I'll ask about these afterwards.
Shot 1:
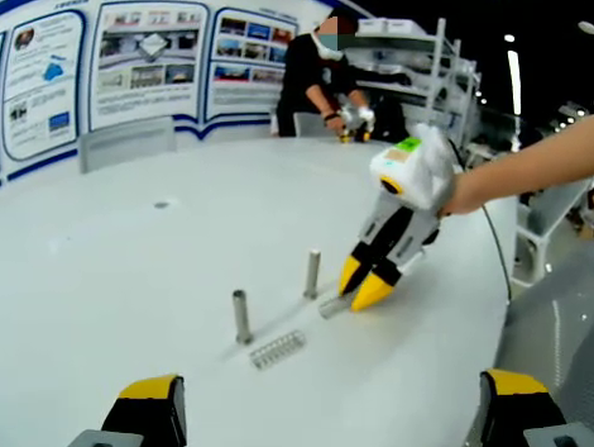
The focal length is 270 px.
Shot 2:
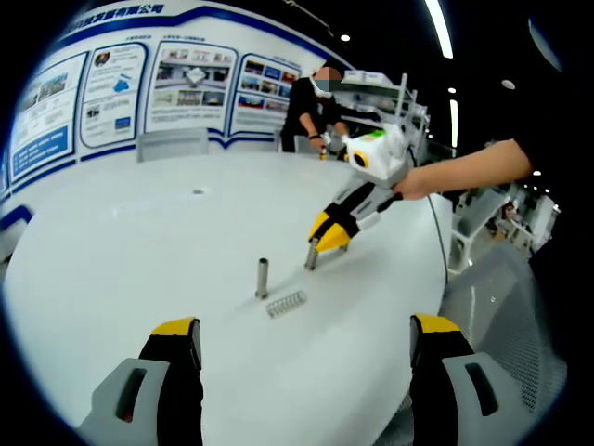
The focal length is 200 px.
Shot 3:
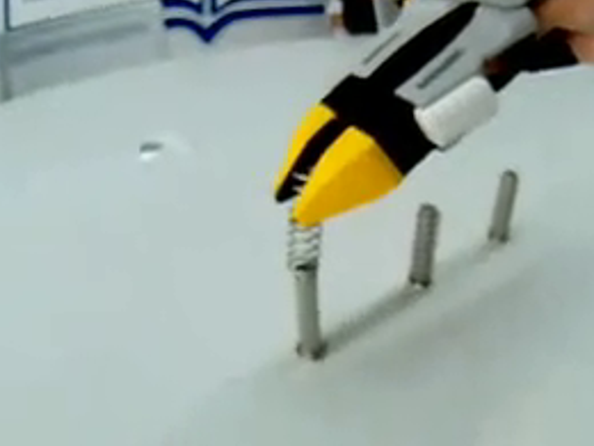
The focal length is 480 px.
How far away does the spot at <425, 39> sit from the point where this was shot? 0.22 metres
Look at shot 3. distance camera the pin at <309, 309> 0.25 metres
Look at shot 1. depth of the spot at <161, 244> 0.37 metres
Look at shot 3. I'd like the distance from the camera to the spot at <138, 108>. 0.72 metres
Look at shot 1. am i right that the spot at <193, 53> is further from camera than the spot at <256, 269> Yes
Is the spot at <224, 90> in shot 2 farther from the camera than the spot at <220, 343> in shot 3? Yes
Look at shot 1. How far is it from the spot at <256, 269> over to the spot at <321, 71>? 1.44 metres
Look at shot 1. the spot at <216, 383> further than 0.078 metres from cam Yes
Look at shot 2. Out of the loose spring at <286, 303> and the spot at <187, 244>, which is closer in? The loose spring at <286, 303>
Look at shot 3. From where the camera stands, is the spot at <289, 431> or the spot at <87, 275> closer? The spot at <289, 431>
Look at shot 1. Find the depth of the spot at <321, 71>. 1.40 metres
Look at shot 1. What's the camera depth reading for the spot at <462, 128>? 2.78 metres
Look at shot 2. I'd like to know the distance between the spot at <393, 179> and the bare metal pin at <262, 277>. 0.21 metres
